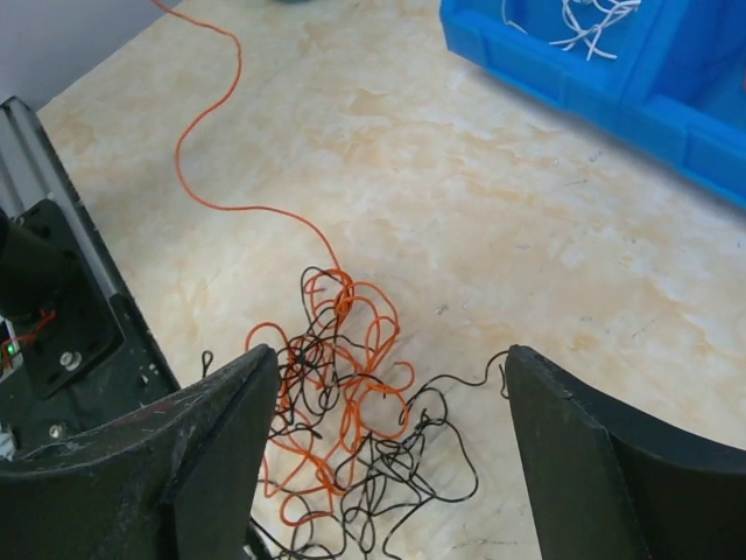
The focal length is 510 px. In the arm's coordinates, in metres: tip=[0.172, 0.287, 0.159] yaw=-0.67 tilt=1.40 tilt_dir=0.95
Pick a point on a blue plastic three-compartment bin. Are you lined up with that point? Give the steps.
Blue plastic three-compartment bin: pixel (662, 96)
Spot straight below the gripper: (468, 453)
Offset right in the image ≈ 0.127 m
Offset up in the image ≈ 0.170 m
Image right, in the arm's axes = (cos(yaw), sin(yaw)) = (cos(-0.67), sin(-0.67)) = (0.784, -0.621)
Image up, in the arm's axes = (-sin(yaw), cos(yaw)) = (0.621, 0.784)
Move = offset right × image right + offset up × image up = 0.127 × (0.784, -0.621) + 0.170 × (0.621, 0.784) = (0.205, 0.054) m
Target = tip + move = (0.172, 0.287) + (0.205, 0.054) = (0.377, 0.341) m
Distance to move = √(0.205² + 0.054²) = 0.212 m
Lined up (within 0.02 m)? 0.212 ≥ 0.02, so no
